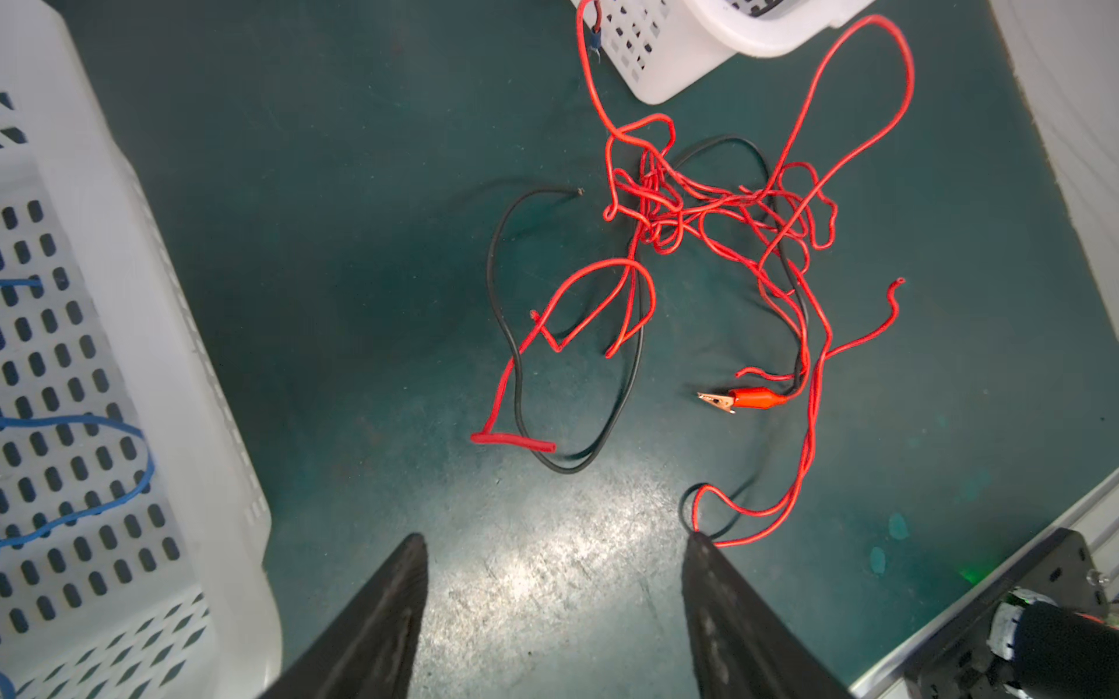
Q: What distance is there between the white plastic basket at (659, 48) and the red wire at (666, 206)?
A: ~7.7 centimeters
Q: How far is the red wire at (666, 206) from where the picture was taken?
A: ~24.1 centimeters
